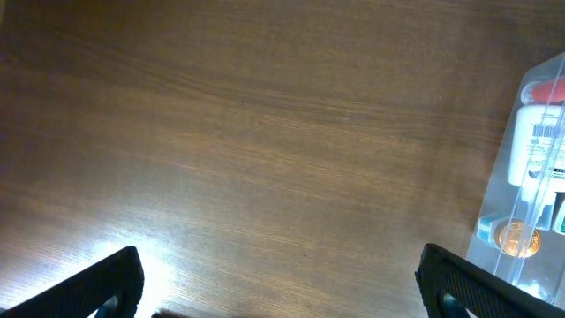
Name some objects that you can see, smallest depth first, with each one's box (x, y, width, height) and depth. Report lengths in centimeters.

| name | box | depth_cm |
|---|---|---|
| red bottle | [521, 77, 44, 28] | 29.4 |
| clear plastic bin | [467, 54, 98, 254] | 31.4 |
| white plastic bottle | [508, 105, 57, 101] | 31.9 |

